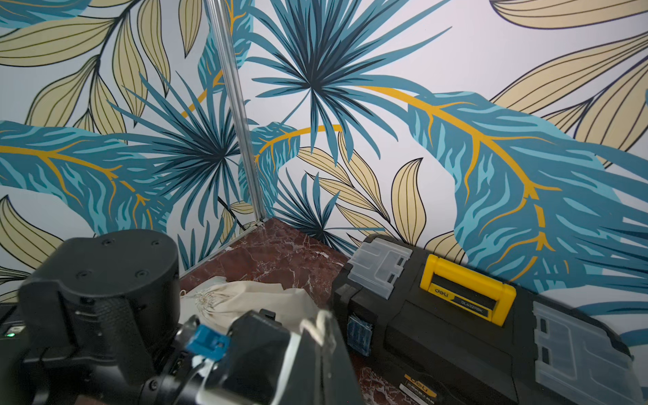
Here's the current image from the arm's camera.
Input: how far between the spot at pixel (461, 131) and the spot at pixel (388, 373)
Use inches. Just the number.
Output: 17.1
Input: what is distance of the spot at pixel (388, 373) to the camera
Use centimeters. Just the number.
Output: 43.3
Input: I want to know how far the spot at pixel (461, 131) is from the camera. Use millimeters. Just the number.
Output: 418
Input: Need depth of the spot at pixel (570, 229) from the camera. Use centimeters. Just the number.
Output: 38.5
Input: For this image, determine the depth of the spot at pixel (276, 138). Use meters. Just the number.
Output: 0.713
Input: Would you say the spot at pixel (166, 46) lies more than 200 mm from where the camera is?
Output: yes
